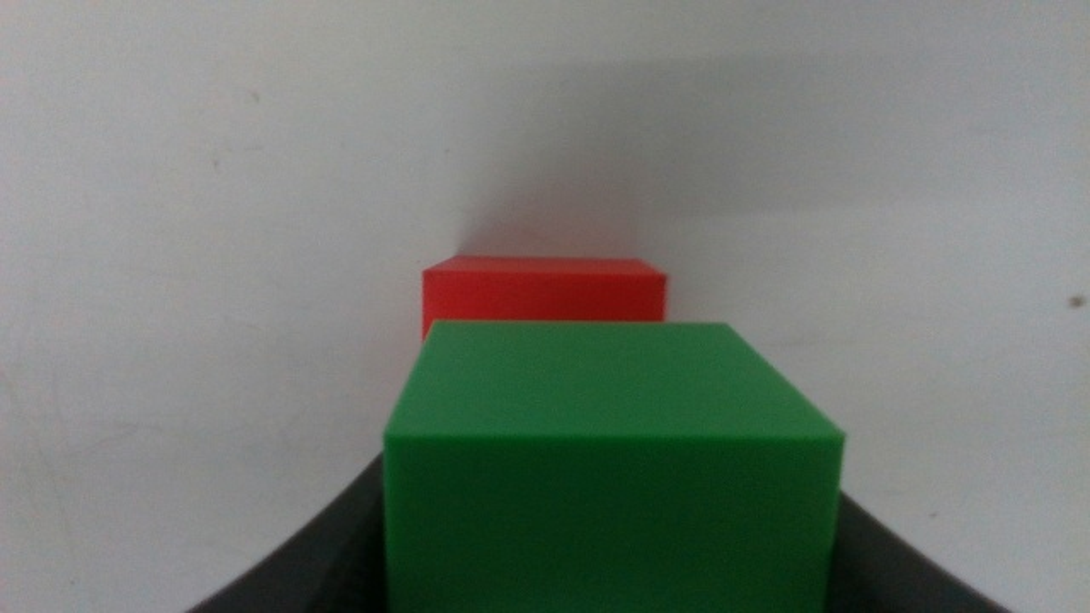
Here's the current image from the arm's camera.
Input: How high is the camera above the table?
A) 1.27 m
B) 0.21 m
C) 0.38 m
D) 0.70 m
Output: B
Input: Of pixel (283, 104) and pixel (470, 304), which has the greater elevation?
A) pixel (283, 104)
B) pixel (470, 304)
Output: B
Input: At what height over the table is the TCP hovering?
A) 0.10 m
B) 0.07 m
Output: A
